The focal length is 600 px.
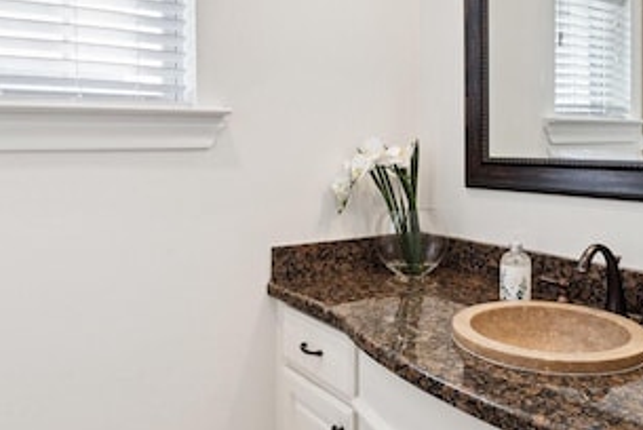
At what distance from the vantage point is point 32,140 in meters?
1.47

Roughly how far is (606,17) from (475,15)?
17.3 inches

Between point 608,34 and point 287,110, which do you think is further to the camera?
point 287,110

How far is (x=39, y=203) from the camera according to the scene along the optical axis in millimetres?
1512

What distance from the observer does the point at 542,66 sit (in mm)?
1651

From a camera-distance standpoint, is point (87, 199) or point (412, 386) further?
point (87, 199)

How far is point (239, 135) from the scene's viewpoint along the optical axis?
69.2 inches

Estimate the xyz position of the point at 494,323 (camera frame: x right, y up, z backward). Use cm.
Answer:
(40, -24, -141)

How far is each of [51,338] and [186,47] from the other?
0.82 meters

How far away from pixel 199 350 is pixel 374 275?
0.56 metres

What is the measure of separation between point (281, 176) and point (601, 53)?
96 cm

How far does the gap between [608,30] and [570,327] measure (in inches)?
29.4

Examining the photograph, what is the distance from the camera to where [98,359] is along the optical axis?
64.5 inches

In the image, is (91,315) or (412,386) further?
(91,315)

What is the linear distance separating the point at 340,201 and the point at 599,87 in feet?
2.74

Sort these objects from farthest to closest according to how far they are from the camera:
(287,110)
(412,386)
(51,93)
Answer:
(287,110) → (51,93) → (412,386)

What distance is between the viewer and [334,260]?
1953 mm

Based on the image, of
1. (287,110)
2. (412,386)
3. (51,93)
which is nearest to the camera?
(412,386)

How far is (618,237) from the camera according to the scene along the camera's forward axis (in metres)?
1.49

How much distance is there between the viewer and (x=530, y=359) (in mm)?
1122

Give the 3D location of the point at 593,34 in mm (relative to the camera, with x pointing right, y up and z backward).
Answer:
(716, 476, -1505)

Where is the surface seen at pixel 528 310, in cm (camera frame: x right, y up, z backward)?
(49, -22, -144)

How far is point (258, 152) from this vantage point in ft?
5.88
